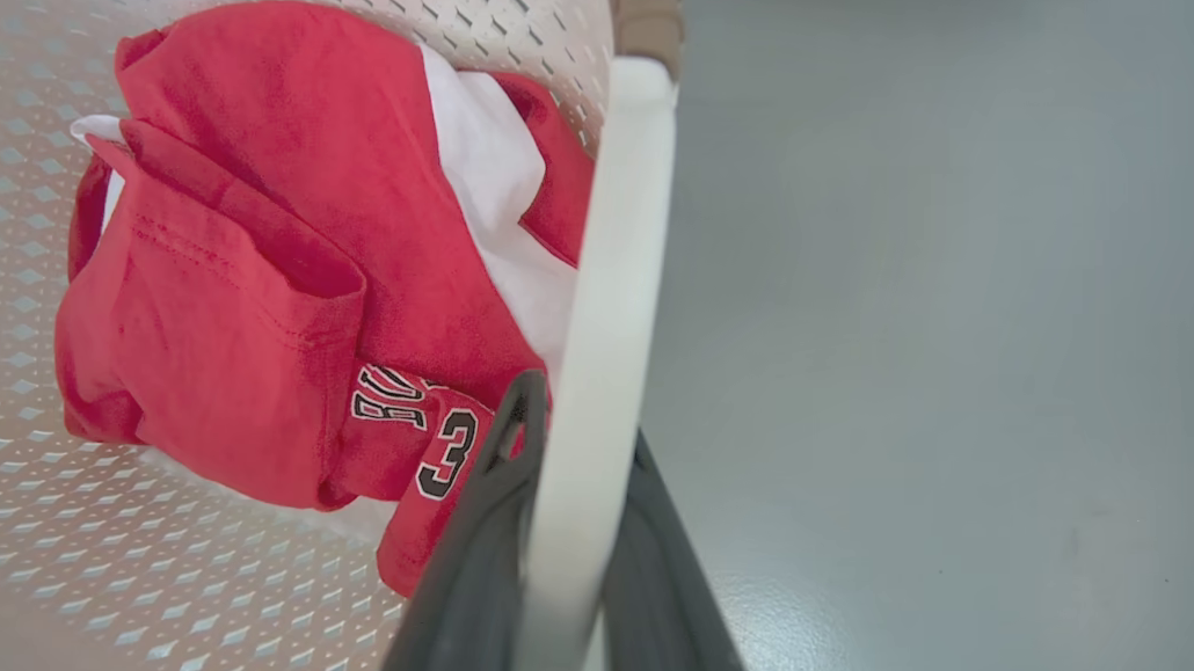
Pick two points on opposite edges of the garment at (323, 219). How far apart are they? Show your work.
True span: about 15.7 cm
Endpoints: (200, 473), (410, 44)
Span in pixels = sqrt((410 - 200)^2 + (473 - 44)^2) = 478 px
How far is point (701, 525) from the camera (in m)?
0.22
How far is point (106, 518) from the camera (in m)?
0.21
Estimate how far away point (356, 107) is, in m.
0.17
